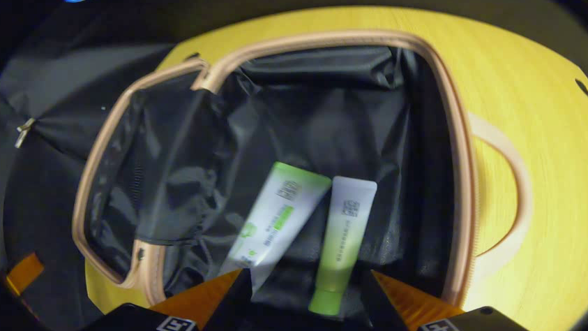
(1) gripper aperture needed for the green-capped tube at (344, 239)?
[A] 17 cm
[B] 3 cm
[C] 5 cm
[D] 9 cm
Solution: [B] 3 cm
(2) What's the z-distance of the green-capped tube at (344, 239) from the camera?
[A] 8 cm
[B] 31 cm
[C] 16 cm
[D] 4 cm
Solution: [C] 16 cm
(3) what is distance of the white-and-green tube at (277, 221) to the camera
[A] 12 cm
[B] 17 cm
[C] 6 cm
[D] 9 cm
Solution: [B] 17 cm
